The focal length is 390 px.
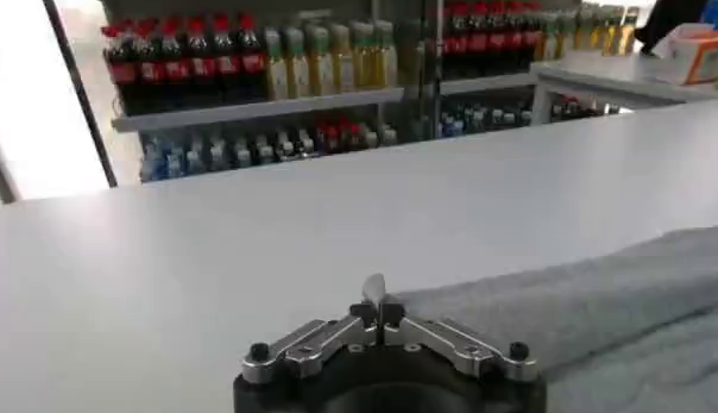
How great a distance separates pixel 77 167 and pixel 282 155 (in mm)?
1104

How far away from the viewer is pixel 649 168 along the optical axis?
464 millimetres

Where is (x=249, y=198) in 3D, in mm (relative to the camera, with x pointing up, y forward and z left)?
(9, 434, 122)

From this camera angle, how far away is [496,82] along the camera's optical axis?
1.40 meters

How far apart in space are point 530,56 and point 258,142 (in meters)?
1.03

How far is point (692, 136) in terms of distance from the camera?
22.10 inches

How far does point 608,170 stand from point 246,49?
1.02m

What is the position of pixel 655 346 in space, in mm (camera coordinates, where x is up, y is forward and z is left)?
(-82, 229, -173)

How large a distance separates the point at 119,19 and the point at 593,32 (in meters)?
1.69

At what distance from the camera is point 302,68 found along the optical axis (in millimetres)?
1215

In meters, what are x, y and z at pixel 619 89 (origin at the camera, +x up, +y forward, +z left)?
(0.293, 0.995, -0.657)

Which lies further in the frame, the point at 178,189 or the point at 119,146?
the point at 119,146

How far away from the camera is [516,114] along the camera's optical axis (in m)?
1.50

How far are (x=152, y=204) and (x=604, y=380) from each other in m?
0.43

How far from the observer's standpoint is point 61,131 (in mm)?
1660

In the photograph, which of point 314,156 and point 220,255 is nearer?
point 220,255

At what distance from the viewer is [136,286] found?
0.30m

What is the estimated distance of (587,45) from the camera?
1480 millimetres

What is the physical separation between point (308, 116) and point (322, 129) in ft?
0.50

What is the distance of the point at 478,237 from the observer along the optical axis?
0.34 metres

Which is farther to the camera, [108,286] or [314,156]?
[314,156]

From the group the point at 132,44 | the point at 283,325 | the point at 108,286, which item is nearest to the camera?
the point at 283,325

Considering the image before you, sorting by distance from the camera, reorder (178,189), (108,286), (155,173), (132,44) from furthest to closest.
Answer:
(155,173) > (132,44) > (178,189) > (108,286)
